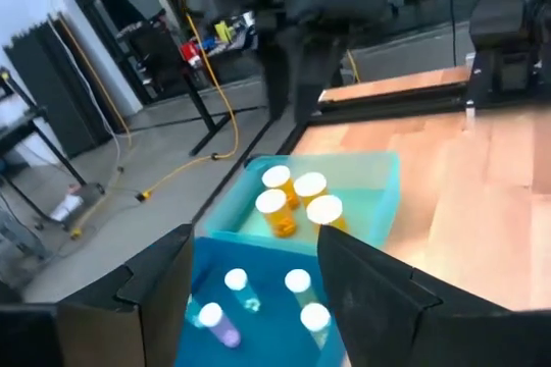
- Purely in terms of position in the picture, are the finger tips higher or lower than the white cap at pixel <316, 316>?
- Higher
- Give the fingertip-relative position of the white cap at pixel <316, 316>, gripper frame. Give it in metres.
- Right by 0.077m, down by 0.176m, forward by 0.166m
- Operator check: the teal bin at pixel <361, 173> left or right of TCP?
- Right
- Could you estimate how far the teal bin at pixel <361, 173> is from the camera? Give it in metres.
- 0.507m
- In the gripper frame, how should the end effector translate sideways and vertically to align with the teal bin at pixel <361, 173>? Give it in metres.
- Right by 0.194m, down by 0.098m
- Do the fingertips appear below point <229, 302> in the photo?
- No
